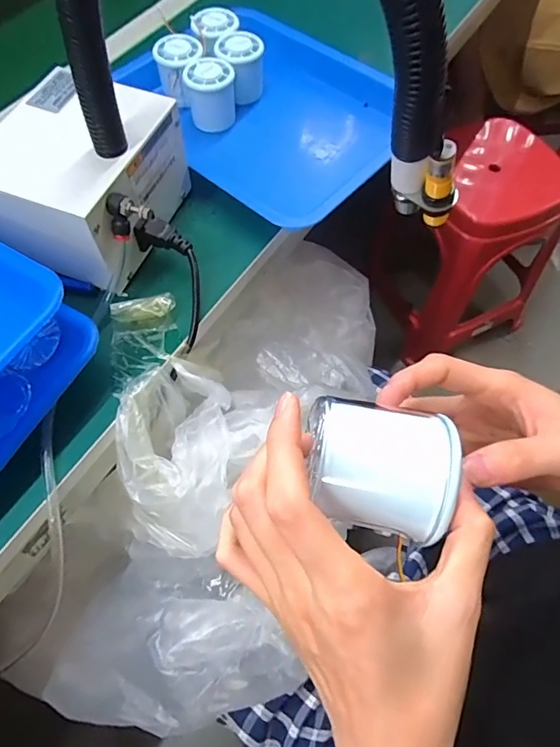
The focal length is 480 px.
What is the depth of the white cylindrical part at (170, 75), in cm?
56.8
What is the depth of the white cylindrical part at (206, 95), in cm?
55.3
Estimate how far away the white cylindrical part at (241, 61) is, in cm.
57.0
